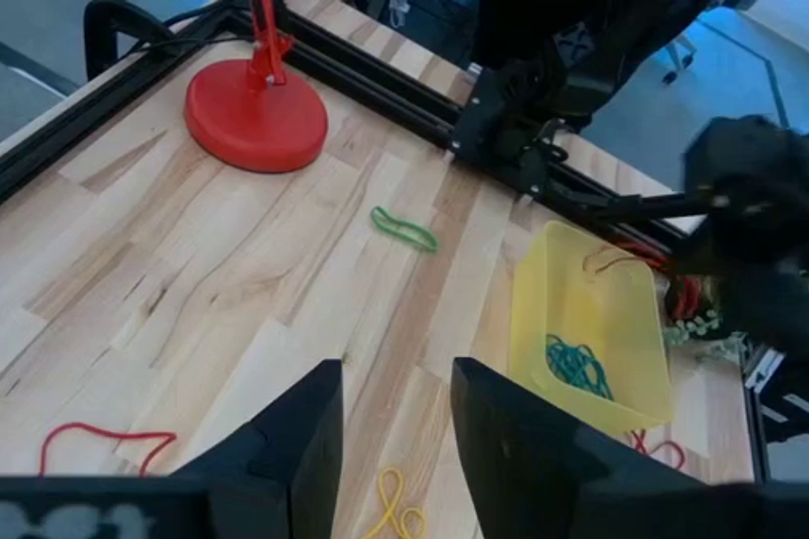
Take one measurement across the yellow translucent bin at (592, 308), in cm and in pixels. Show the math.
Physical size ≈ 14.6 cm
Opposite edges: (511, 328), (659, 328)
Size in pixels = 659 − 511 = 148 px
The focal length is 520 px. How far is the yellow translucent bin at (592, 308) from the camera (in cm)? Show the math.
Depth = focal length × physical size / size in pixels = 520 × 14.6 / 148 = 51.3 cm
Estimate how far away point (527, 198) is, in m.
0.63
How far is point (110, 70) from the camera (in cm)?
51.7
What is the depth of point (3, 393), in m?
0.34
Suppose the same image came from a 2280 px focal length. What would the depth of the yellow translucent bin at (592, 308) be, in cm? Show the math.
Depth = focal length × physical size / size in pixels = 2280 × 14.6 / 148 = 224.9 cm
